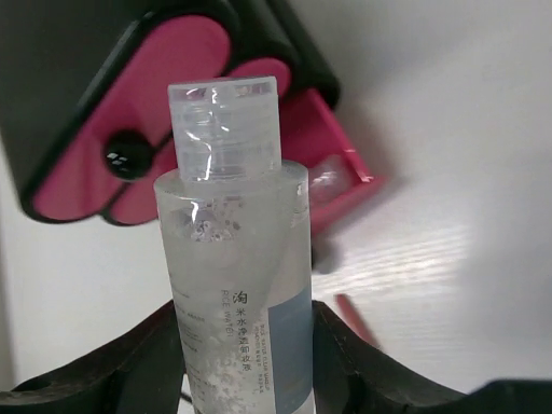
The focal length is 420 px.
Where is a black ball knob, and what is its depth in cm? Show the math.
Position in the image: (127, 153)
Edges: (111, 138), (146, 173)
Size in pixels = sqrt((146 - 111)**2 + (173 - 138)**2) = 49 px
True size ~ 2.8 cm
Depth = focal length * true size / size in pixels = 420 * 2.8 / 49 = 24.0 cm
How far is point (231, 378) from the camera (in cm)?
12.2
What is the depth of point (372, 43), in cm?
32.3
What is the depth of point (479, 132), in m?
0.279
